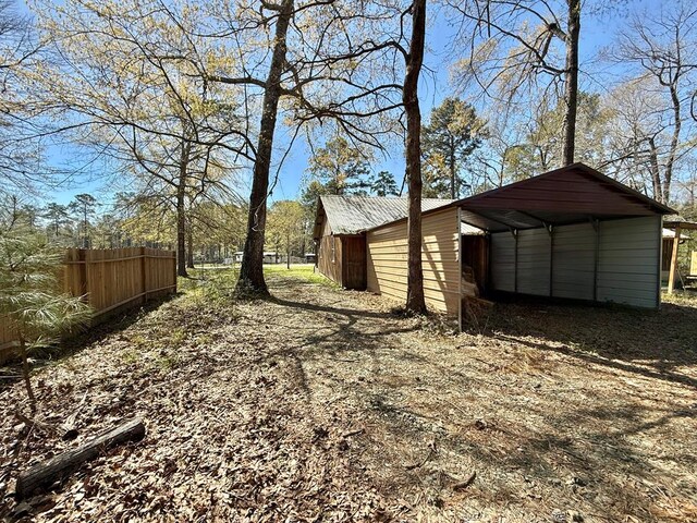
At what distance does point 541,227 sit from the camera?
11031mm

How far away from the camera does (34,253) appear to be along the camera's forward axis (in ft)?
8.87

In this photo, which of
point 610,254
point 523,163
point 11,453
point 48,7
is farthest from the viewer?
point 523,163

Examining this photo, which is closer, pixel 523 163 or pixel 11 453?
pixel 11 453

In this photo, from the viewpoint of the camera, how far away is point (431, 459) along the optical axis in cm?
246

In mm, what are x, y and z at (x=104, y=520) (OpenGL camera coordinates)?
(-1436, -1519, -1929)

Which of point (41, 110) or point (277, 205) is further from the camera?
point (277, 205)

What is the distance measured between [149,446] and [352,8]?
26.8ft

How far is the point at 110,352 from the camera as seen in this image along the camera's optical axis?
16.0 ft

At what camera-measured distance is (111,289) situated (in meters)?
6.99

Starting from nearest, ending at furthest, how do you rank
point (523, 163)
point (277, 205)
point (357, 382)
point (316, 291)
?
point (357, 382) < point (316, 291) < point (523, 163) < point (277, 205)

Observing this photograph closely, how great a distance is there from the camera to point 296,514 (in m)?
1.95

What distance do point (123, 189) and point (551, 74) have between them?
14783mm

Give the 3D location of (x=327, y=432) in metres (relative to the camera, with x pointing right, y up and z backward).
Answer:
(-0.18, -1.46, -2.82)

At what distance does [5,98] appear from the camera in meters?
7.56

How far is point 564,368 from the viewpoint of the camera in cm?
455

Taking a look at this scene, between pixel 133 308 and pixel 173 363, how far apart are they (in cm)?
495

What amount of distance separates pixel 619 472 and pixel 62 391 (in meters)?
5.19

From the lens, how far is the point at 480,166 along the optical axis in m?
28.5

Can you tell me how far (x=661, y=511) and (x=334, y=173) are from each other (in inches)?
525

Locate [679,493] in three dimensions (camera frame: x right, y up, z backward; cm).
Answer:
(213, -149, -212)

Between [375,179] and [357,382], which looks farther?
[375,179]

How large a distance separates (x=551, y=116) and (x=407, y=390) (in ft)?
38.5
